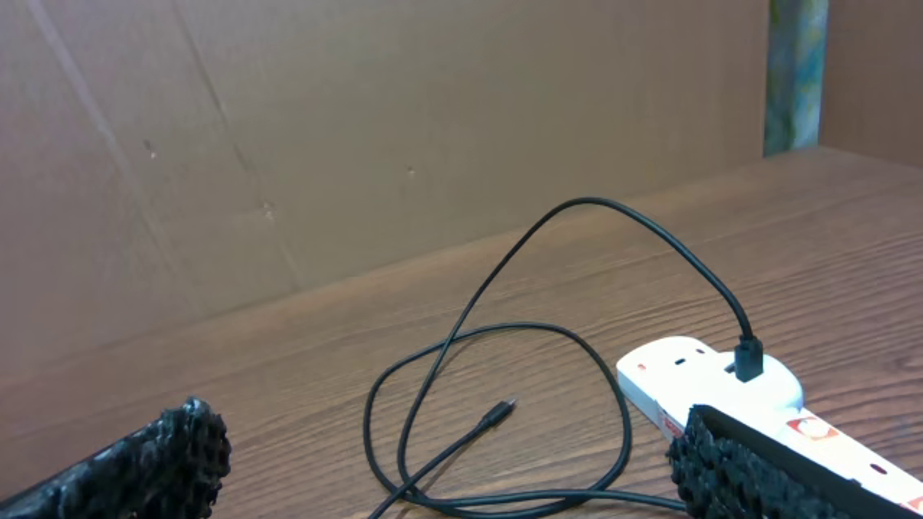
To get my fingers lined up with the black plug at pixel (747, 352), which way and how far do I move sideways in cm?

right 16

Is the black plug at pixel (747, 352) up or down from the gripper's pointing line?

down

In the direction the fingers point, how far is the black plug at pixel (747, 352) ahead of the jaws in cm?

14

